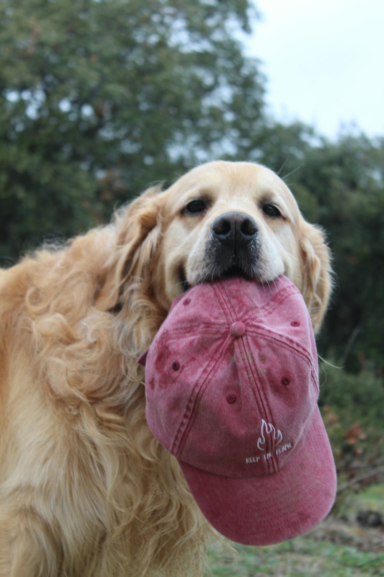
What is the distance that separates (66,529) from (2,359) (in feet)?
2.70

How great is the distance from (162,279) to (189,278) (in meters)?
0.27

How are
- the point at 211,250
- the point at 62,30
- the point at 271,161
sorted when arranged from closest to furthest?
1. the point at 211,250
2. the point at 62,30
3. the point at 271,161

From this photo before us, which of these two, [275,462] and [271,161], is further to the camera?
[271,161]

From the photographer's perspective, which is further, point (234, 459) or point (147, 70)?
point (147, 70)

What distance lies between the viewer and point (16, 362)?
2742mm

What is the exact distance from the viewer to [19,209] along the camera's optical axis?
13758 millimetres

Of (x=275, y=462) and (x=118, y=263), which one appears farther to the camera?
(x=118, y=263)

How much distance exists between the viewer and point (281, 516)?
7.08 ft

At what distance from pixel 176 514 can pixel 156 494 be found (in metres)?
0.15

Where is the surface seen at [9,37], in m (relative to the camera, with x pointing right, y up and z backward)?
(-3.97, 5.43, -12.99)

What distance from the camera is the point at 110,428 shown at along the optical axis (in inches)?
101

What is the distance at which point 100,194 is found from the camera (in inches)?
647

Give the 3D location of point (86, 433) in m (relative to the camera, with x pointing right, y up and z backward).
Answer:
(-0.44, -0.60, -2.48)

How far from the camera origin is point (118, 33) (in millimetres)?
16047

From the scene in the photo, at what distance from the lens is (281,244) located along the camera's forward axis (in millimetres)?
2922

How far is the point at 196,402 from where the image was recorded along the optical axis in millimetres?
2084

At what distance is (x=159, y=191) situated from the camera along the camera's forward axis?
11.4 feet

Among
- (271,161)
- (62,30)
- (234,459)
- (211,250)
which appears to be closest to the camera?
(234,459)

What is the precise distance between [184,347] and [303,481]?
660mm

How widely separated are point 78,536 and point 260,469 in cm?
87

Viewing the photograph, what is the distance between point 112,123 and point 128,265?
1366 cm

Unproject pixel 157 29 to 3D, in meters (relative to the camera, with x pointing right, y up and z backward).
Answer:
(-0.95, 7.13, -16.53)
